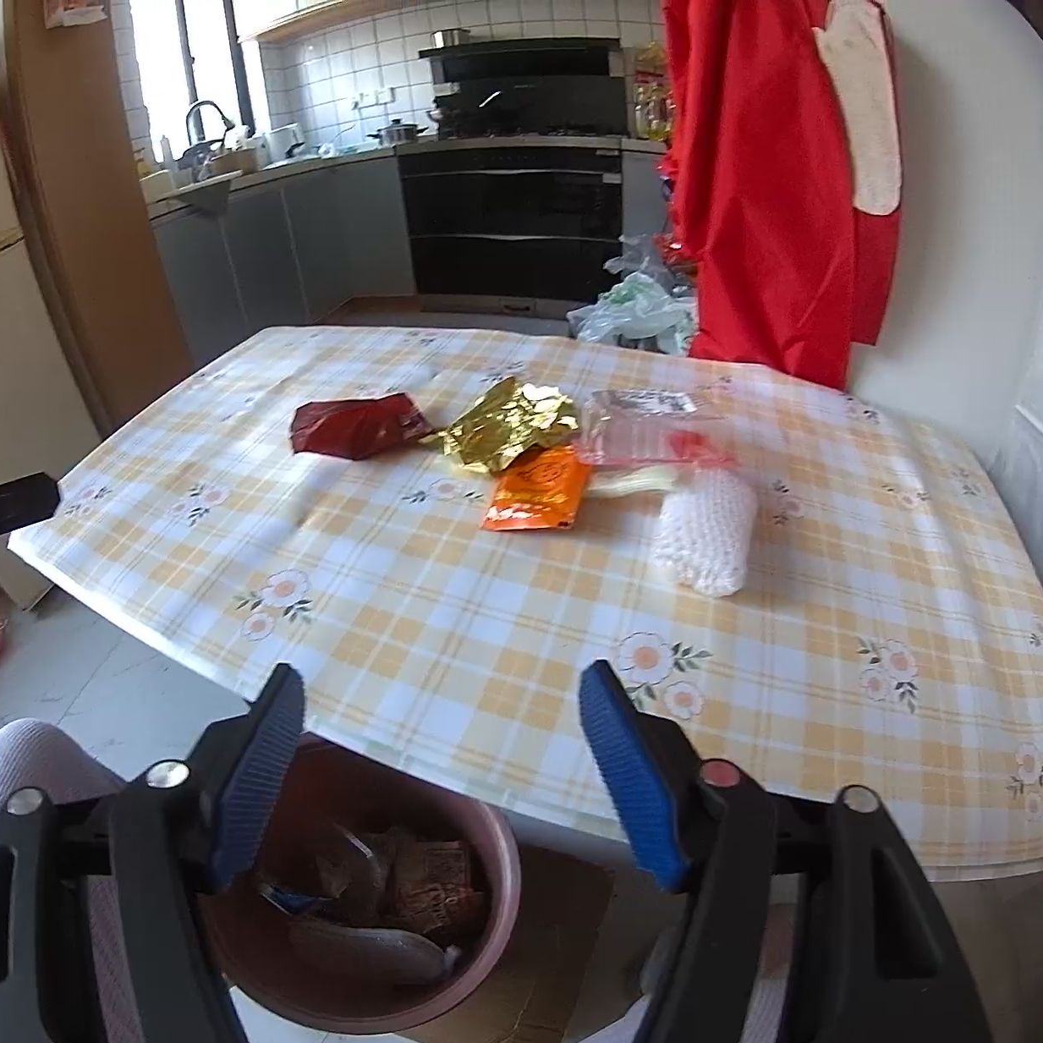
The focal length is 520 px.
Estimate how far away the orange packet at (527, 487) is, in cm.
42.1
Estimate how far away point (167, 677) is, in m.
0.910
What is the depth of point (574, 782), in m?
0.258
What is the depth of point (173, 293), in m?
1.294
